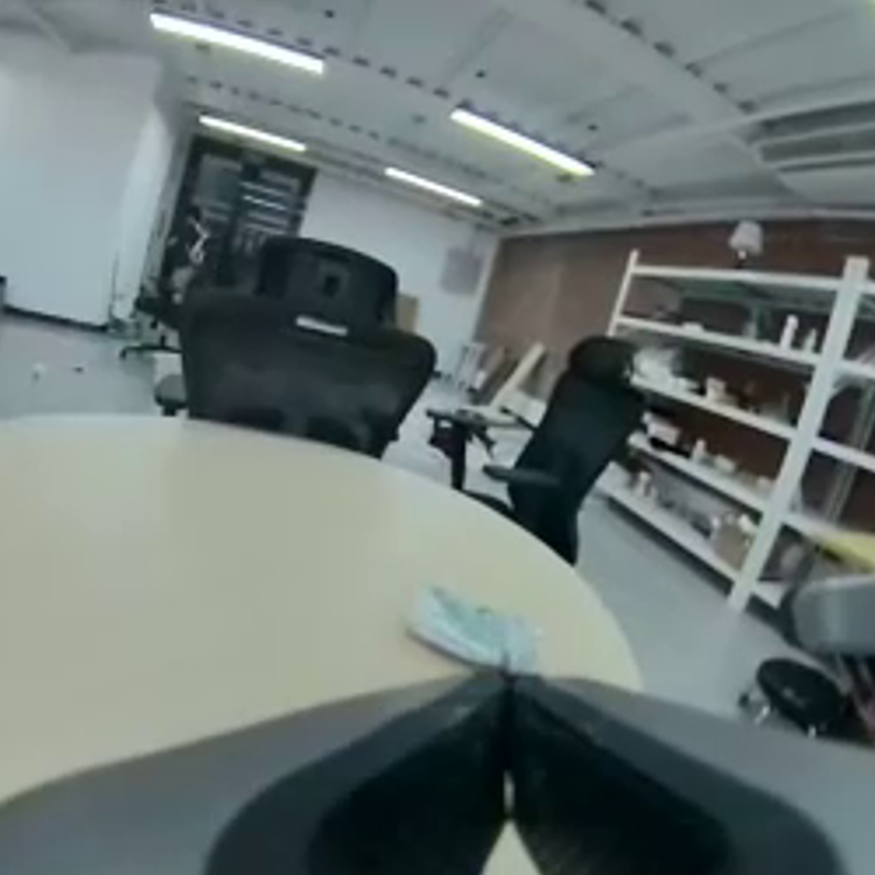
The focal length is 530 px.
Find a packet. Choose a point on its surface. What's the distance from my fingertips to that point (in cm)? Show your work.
Where the fingertips would meet: at (530, 670), depth ≈ 11.0 cm
Packet: at (474, 631), depth ≈ 49.9 cm
Forward = object depth − fingertip depth = 49.9 − 11.0 = 38.9 cm
Right of the fingertips ≈ -2.7 cm
Down from the fingertips ≈ 14.8 cm
Straight-line distance = √(forward² + right² + down²) = √(38.9² + (-2.7)² + 14.8²) = 41.7 cm
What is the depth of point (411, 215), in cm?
490.9
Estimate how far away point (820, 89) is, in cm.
232.4
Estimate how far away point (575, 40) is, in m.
2.460
